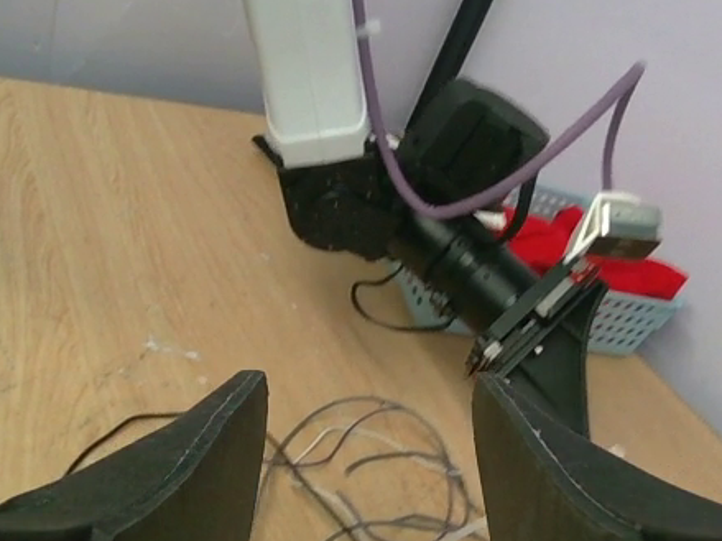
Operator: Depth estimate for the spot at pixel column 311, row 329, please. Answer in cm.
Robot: It's 53.5 centimetres away.
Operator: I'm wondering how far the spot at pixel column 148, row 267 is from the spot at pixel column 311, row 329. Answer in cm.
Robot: Close to 13.9 centimetres.
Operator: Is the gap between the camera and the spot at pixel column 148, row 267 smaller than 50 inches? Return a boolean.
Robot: true
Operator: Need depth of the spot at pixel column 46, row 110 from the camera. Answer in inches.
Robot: The spot at pixel column 46, row 110 sits about 26.0 inches away.
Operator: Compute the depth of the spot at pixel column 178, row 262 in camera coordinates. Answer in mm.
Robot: The camera is 545 millimetres from the spot at pixel column 178, row 262.
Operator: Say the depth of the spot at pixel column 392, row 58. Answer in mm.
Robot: Its depth is about 977 millimetres.
